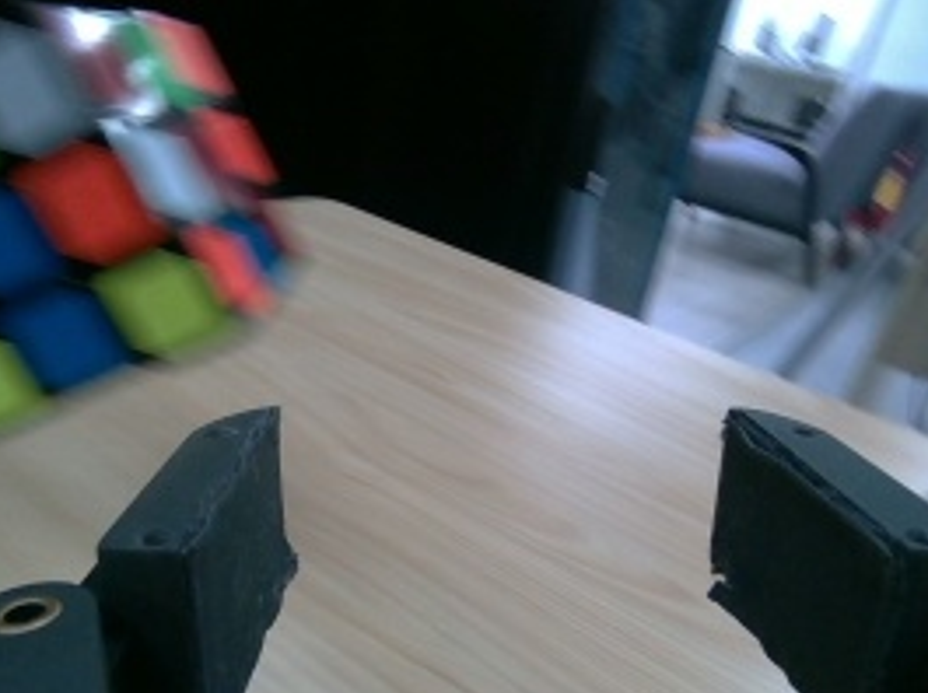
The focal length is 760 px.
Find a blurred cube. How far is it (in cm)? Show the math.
Pixel: (61, 225)
Endpoints: (51, 233), (127, 178)
Span in pixels = √((127 - 51)² + (233 - 178)²) = 94 px
True span ≈ 1.5 cm
Distance from the camera = focal length · true span / span in pixels = 760 · 1.5 / 94 = 12.1 cm
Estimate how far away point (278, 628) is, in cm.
24.1
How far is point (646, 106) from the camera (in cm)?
175.0
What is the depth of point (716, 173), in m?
2.975
